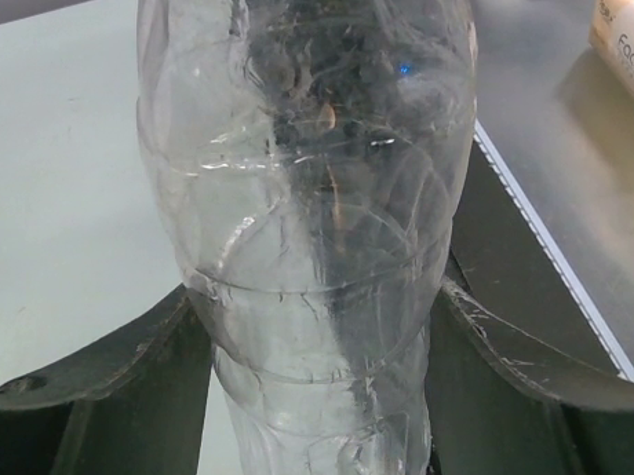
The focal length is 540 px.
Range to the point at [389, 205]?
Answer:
10.4 centimeters.
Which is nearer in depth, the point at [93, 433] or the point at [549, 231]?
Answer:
The point at [93, 433].
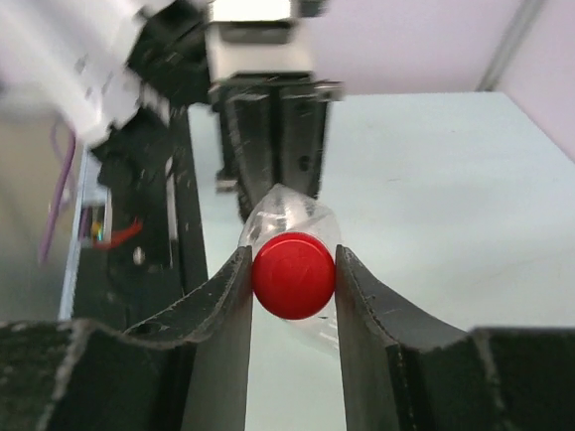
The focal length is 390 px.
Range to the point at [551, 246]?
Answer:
56.1 centimeters.
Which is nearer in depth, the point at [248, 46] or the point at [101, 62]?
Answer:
The point at [248, 46].
